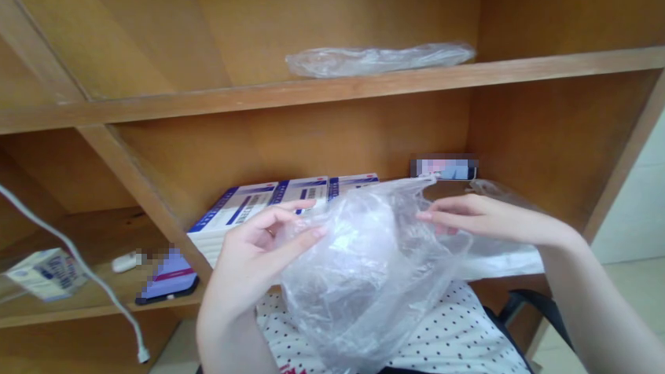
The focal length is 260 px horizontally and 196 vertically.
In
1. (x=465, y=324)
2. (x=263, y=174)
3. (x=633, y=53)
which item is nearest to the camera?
(x=633, y=53)

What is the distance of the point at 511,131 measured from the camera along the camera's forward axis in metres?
0.446

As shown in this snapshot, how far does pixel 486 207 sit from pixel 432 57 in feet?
0.746

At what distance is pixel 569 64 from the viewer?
0.196 m

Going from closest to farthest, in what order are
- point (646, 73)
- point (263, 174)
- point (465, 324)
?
1. point (646, 73)
2. point (465, 324)
3. point (263, 174)

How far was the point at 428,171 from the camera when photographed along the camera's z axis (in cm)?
64.2

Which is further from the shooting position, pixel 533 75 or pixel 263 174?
pixel 263 174

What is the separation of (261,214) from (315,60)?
0.788 feet

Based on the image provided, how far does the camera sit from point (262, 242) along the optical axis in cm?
25.4

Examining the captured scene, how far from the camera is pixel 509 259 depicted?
0.353 metres

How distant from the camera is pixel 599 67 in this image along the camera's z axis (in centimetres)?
19.6

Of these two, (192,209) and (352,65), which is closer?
(352,65)

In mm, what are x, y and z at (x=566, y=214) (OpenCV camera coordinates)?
(355, 55, 362)

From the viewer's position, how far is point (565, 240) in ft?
0.678

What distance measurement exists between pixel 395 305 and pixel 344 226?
0.122 metres

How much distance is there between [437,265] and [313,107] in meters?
0.490

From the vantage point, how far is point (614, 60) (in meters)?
0.192

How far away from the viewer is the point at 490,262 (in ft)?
1.147

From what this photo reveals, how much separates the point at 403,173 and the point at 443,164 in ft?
0.355

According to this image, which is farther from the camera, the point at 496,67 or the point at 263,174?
the point at 263,174

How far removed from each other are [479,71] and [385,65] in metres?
0.108

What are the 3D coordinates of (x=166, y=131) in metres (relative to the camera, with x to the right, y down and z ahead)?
(-0.191, -0.087, 0.312)

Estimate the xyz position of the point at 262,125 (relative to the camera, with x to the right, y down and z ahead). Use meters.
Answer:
(-0.161, -0.193, 0.602)
